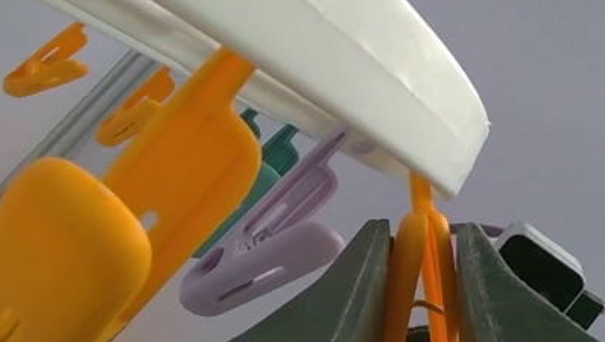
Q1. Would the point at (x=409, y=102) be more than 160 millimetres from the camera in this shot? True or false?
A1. false

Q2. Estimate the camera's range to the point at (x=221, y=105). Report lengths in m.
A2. 0.110 metres

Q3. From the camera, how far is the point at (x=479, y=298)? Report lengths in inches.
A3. 3.7 inches

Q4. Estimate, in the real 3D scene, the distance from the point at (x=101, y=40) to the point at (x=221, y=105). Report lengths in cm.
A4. 88.3 centimetres

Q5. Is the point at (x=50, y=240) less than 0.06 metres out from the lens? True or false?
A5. false

